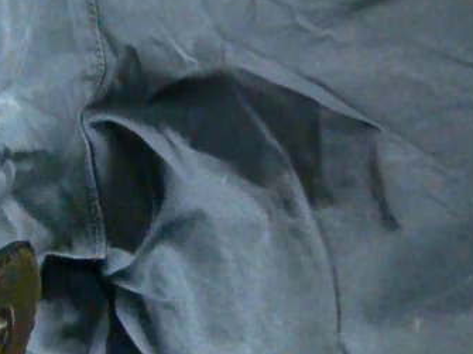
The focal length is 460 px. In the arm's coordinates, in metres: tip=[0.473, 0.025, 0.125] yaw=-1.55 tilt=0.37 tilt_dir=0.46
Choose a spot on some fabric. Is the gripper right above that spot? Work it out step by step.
Fabric: at (386, 50)
Going straight down, the gripper lands at: (306, 157)
Offset right in the picture ≈ 0.036 m
Offset up in the picture ≈ 0.052 m
Picture right, in the arm's axes = (cos(yaw), sin(yaw)) = (cos(-1.55), sin(-1.55)) = (0.021, -1.000)
Picture up, in the arm's axes = (-sin(yaw), cos(yaw)) = (1.000, 0.021)
Move = offset right × picture right + offset up × picture up = 0.036 × (0.021, -1.000) + 0.052 × (1.000, 0.021) = (0.053, -0.035) m
Target = tip + move = (0.473, 0.025) + (0.053, -0.035) = (0.526, -0.010) m
Distance to move = √(0.053² + (-0.035)²) = 0.064 m
Lined up (within 0.02 m)? 0.064 ≥ 0.02, so no
